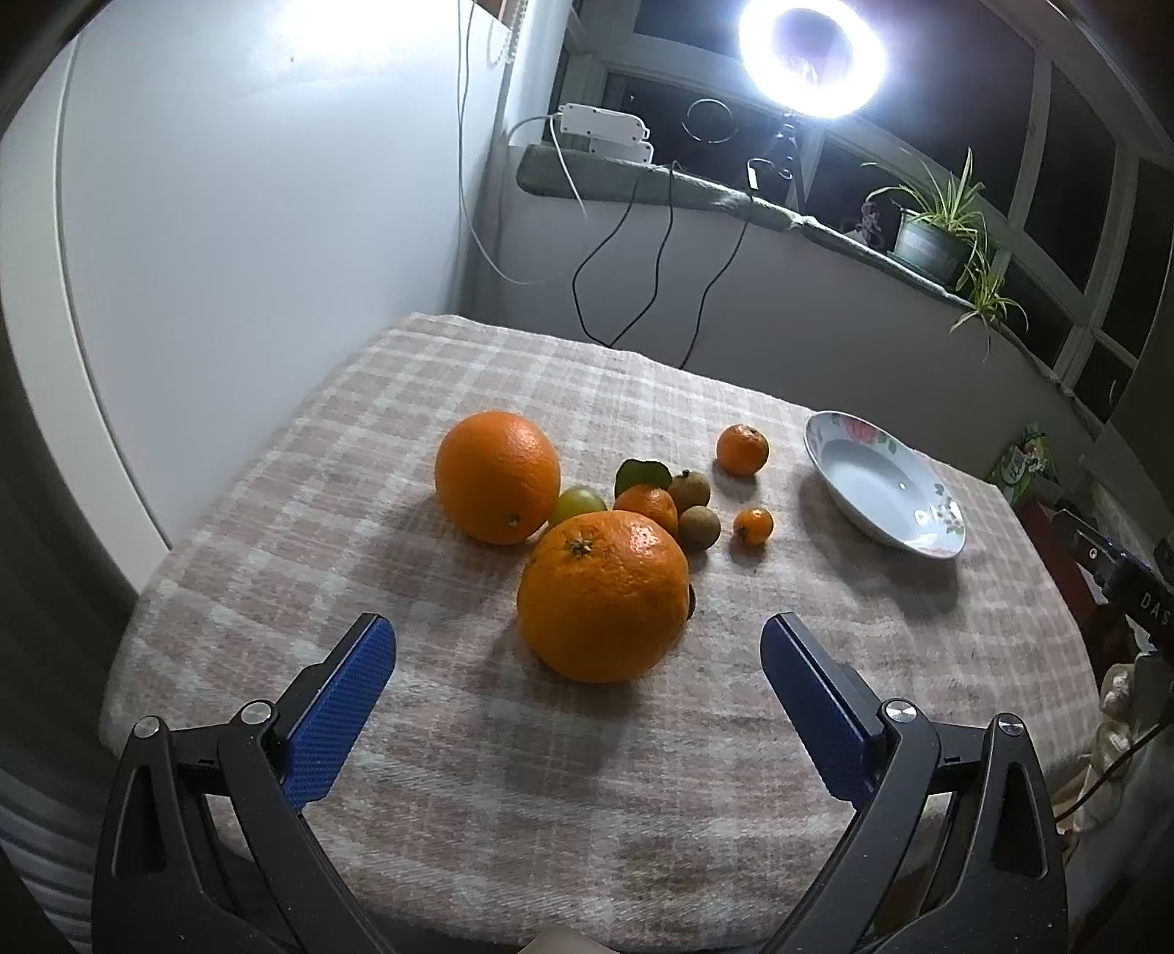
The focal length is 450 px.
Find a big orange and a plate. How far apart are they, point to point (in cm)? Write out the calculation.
Big orange: pixel (605, 581), depth ≈ 16.2 cm
Plate: pixel (878, 481), depth ≈ 35.3 cm
Offset in the image plane ≈ 27.2 cm
Depth offset = 35.3 − 16.2 = 19.1 cm
Total distance = √(offset in the image plane² + depth offset²) = √(27.2² + 19.1²) = 33.2 cm
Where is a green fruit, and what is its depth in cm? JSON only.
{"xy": [569, 498], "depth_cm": 24.2}
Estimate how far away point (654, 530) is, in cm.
18.6
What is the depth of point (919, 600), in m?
0.26
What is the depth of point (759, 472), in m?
0.34
